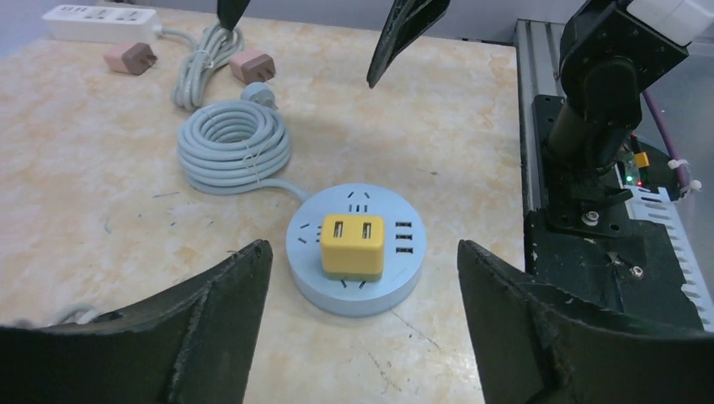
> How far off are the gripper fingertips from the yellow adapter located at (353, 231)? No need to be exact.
8 cm
